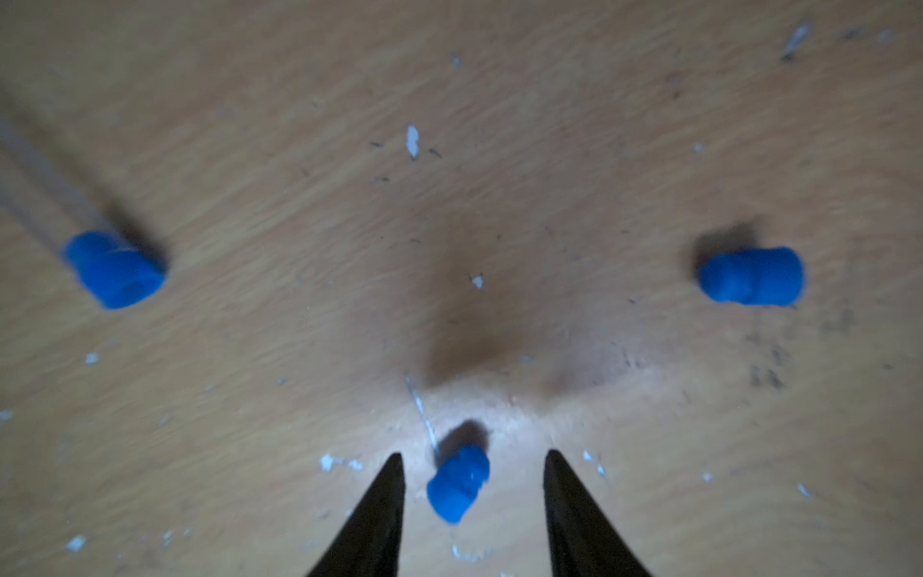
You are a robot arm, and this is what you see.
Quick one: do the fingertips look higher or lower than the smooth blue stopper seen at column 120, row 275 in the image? lower
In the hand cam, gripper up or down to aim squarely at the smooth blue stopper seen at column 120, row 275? up
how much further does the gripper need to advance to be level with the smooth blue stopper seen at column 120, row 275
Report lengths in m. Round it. 0.02
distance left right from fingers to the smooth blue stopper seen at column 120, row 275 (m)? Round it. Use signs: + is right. -0.10
